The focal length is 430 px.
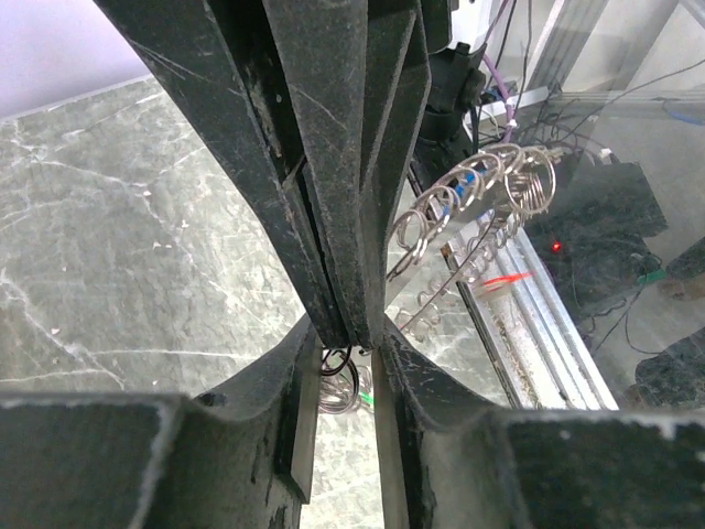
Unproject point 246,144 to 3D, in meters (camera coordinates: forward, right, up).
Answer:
(0.077, -0.019, 0.022)

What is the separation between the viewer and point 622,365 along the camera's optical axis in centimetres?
44.3

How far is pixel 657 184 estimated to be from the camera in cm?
52.4

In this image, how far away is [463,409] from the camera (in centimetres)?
7.2

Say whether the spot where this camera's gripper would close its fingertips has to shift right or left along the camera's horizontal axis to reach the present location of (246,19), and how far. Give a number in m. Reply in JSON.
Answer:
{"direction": "left", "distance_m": 0.019}

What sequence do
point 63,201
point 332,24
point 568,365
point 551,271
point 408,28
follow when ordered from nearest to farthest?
point 332,24 → point 408,28 → point 568,365 → point 551,271 → point 63,201

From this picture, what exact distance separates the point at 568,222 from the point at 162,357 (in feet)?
1.604

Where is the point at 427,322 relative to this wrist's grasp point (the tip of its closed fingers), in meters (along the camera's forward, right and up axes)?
(0.318, 0.081, -0.041)

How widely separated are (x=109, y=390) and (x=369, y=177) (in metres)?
0.475

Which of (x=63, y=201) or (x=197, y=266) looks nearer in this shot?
(x=197, y=266)

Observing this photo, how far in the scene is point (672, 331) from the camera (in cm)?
45.2

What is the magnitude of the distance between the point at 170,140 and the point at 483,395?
1.969ft

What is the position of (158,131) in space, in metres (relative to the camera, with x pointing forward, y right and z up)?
(0.587, -0.265, 0.186)

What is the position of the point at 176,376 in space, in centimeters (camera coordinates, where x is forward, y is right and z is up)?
(46.4, -18.9, -11.8)

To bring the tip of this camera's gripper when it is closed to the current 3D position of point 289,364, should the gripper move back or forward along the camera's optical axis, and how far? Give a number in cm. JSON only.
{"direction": "back", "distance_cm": 5.1}

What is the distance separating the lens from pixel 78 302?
1.648 ft

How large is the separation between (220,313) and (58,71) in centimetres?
45.7

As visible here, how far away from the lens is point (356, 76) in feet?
0.225

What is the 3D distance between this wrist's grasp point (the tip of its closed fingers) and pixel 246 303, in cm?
36.2

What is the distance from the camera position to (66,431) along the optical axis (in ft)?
0.107

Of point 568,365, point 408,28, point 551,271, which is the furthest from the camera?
point 551,271

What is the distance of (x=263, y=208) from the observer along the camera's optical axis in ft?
0.279

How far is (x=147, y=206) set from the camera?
0.544 meters

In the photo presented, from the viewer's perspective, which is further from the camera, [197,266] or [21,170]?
[21,170]

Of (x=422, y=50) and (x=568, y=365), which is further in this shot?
(x=568, y=365)

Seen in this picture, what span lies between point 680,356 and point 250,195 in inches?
20.50

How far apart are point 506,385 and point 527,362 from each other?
0.033 m
